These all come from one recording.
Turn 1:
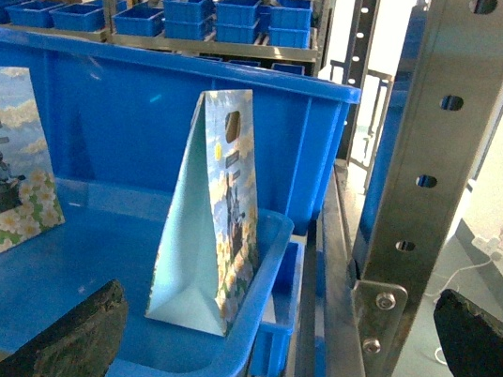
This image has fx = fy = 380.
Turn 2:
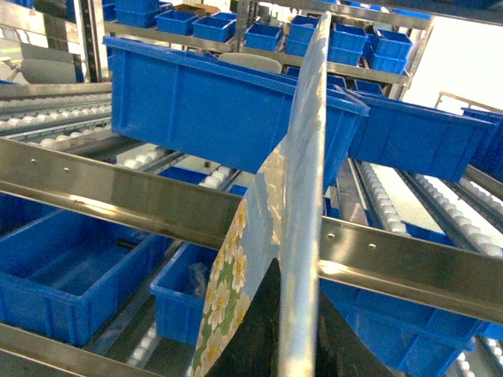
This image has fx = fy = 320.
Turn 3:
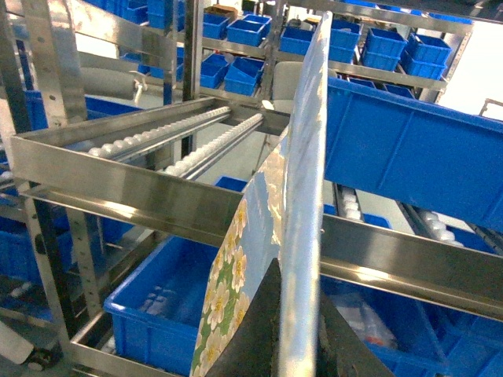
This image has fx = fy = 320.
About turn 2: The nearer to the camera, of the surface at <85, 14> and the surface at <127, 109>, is the surface at <127, 109>.
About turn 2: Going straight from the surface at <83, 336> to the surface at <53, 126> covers 529 millimeters.
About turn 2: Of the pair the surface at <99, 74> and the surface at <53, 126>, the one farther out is the surface at <99, 74>.
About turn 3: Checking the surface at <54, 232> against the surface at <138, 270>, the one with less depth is the surface at <54, 232>.
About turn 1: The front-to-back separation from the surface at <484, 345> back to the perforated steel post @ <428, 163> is 154 millimeters.
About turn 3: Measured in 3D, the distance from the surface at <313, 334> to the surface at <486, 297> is 527 millimeters.
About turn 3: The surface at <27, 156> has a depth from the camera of 503 millimeters.
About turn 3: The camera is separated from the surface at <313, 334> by 69 millimeters.
